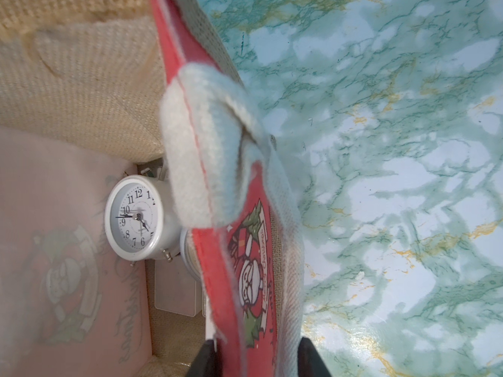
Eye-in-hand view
Pointing the fingers straight at the canvas bag @ 44,62 calls for a shift of three inches left and four inches up.
Looking down the gripper's axis, the fingertips are behind the white clock @ 143,227 by six inches.
Along the tool axis, the canvas bag @ 44,62 sits beyond the tool tip by two inches.
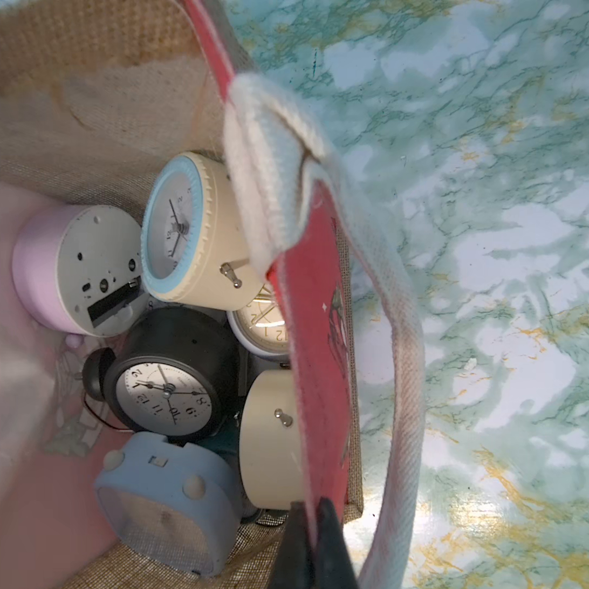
Pointing the fingers straight at the canvas bag @ 34,100 calls for a shift of four inches left and four inches up.
Looking down the gripper's axis, the fingertips are behind the black clock @ 167,385 by five inches.
Along the tool axis, the canvas bag @ 34,100 sits beyond the tool tip by three inches.
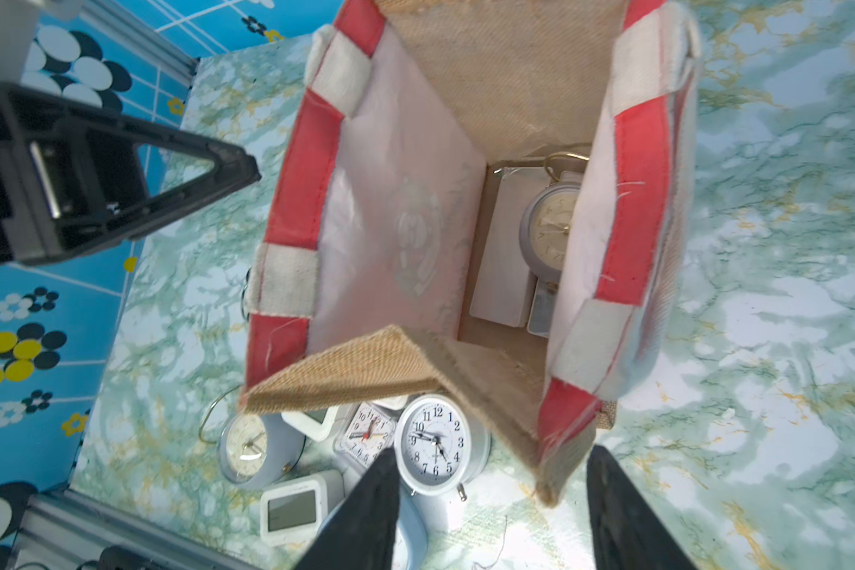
Pointing the fingers straight at the canvas bag @ 481,58 calls for a shift of zero inches left and four inches up.
Looking down the gripper's axis, the fingertips are behind the canvas bag @ 481,58 by nine inches.
Along the tool axis, the white clock @ 441,438 sits beyond the tool tip by seven inches.
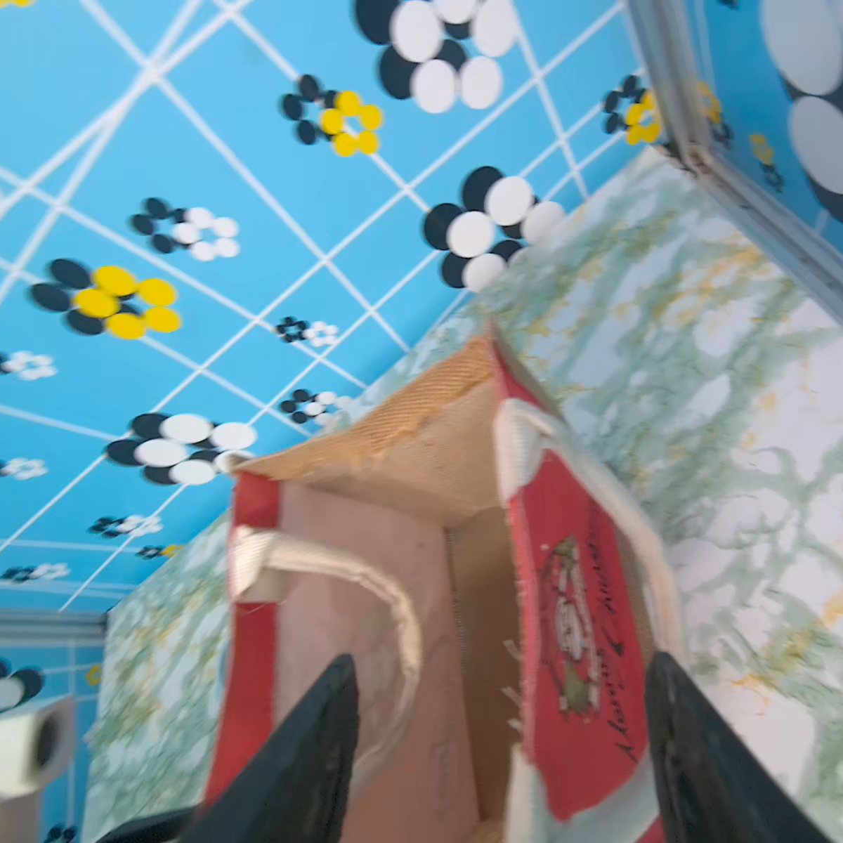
Looking down the gripper's axis, the fingertips are behind the bag @ 519,551 by three inches.
